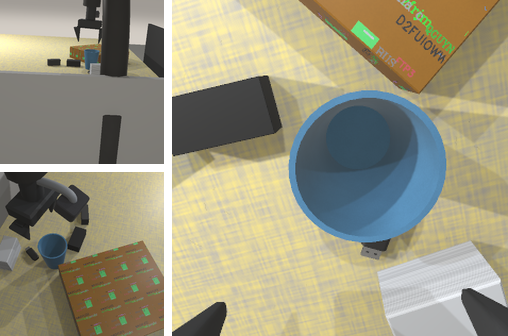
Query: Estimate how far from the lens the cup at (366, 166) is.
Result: The camera is 0.233 m from the cup at (366, 166).
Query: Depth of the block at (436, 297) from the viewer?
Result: Approximately 0.209 m.
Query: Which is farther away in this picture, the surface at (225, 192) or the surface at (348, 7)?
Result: The surface at (225, 192), by depth.
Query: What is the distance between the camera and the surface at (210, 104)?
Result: Depth: 0.199 m.
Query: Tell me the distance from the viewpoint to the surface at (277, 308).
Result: Somewhere near 0.269 m.
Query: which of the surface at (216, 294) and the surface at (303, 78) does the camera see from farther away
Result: The surface at (216, 294) lies farther out.
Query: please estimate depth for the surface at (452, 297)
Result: It's 0.206 m away.
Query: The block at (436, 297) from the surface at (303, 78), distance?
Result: Somewhere around 0.162 m.
